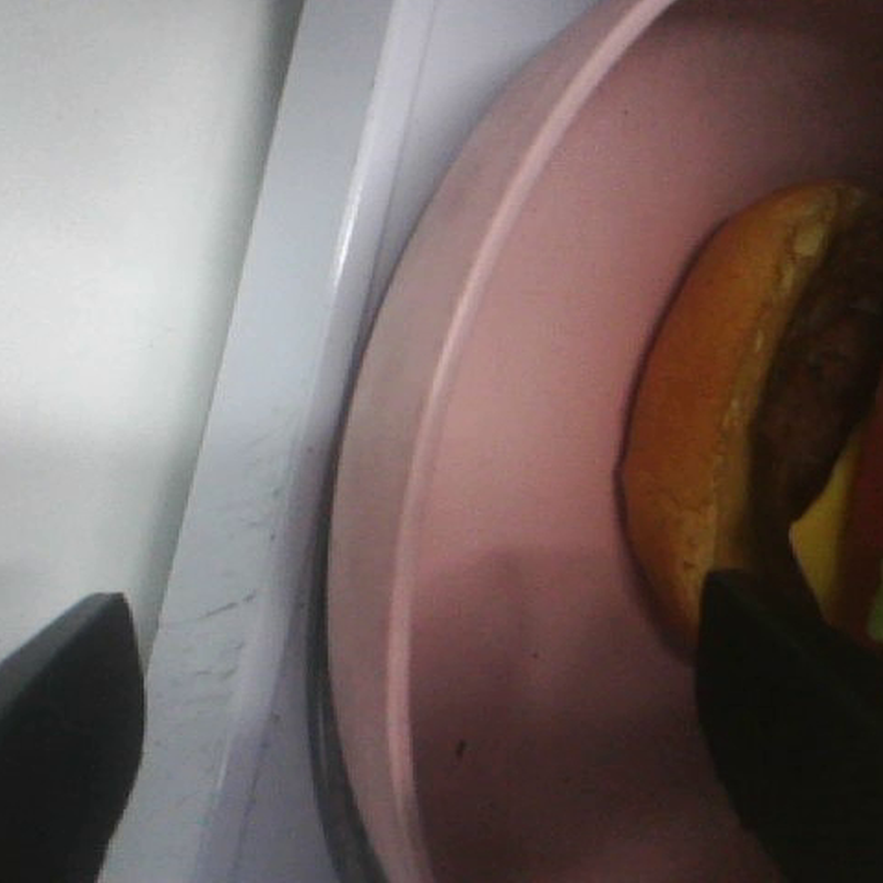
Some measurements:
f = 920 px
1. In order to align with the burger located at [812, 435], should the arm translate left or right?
Right.
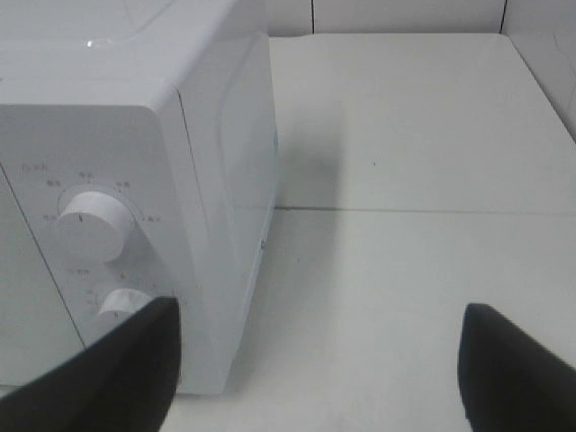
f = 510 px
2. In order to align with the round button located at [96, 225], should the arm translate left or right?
Left.
